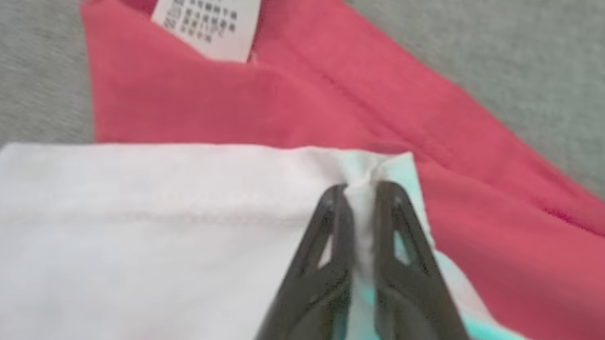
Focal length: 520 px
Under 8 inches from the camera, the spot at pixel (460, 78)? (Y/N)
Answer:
Y
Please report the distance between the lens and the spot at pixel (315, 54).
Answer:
5.0 inches
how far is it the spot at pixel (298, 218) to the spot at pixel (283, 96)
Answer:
1.2 inches
